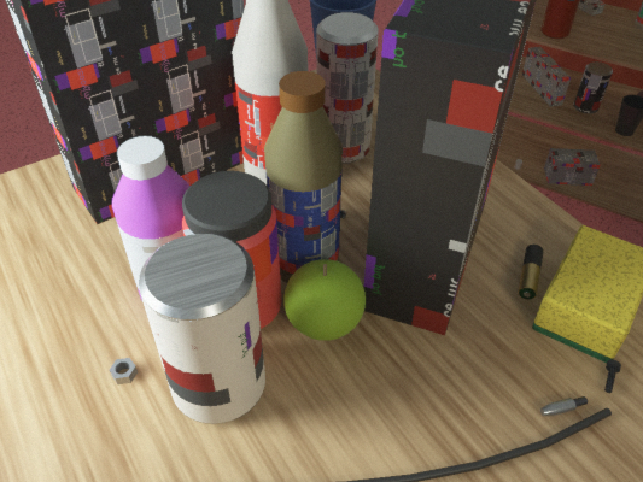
1. Along the viewing direction, how far away is the bottle located at column 304, row 174 (millimetres)? Leave out the unit.
432
2. does the box located at column 443, row 123 sit closer to the lens than the nut located at column 120, row 366 does
Yes.
3. How much distance lies between the bottle located at column 304, row 174 and the box located at column 443, row 123, point to point (millimetres)? Leave out the unit.
111
4. How much distance separates the camera from the surface at column 269, row 164 (millimetres)? Leave out the unit.
442
5. Is the surface at column 208, row 118 more in the foreground than the surface at column 603, row 260?
No.
